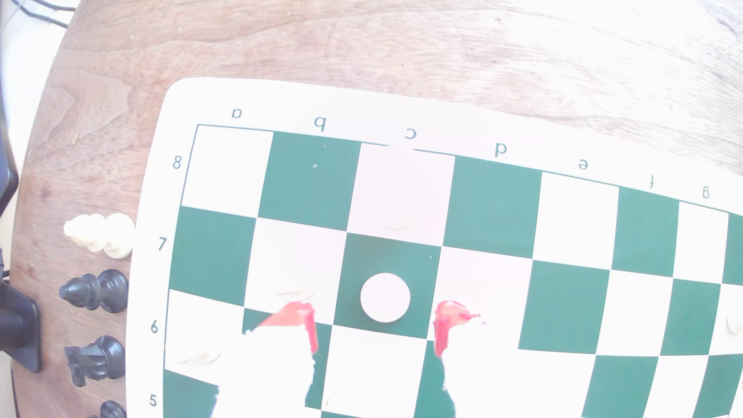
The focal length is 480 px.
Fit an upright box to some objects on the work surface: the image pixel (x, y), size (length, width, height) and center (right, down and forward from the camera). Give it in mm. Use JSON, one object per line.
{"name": "black chess piece", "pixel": [109, 290], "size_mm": [19, 14, 42], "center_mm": [-121, 35, 171]}

